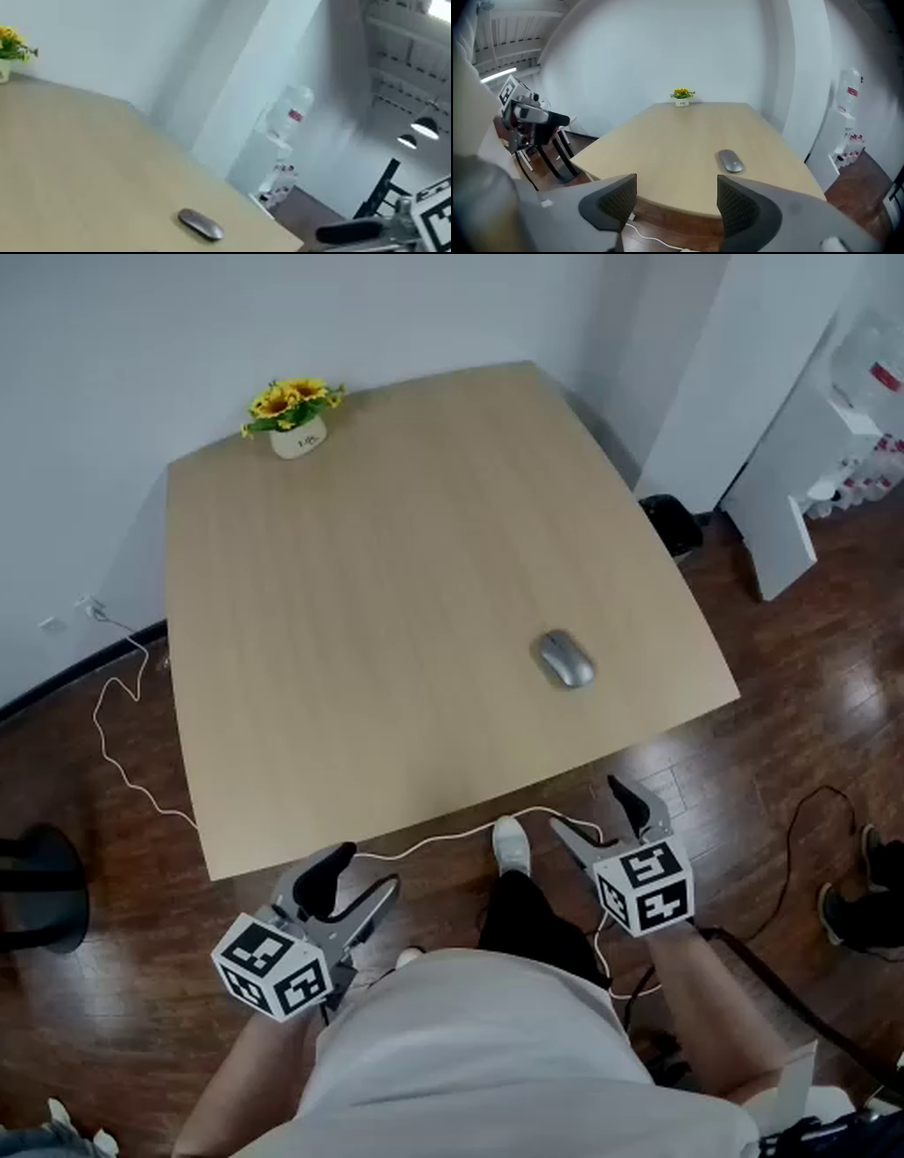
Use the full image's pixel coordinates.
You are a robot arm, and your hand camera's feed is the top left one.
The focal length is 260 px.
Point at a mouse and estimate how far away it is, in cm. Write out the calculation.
Location: (199, 227)
Edge pixels: (178, 210), (222, 238)
Size in the image = sqrt((222 - 178)^2 + (238 - 210)^2) = 52 px
Physical size ≈ 11.1 cm
Depth = focal length * physical size / size in the image = 260 * 11.1 / 52 = 55.5 cm
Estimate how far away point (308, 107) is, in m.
2.11
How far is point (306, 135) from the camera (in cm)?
329.1
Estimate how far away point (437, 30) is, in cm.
235.7
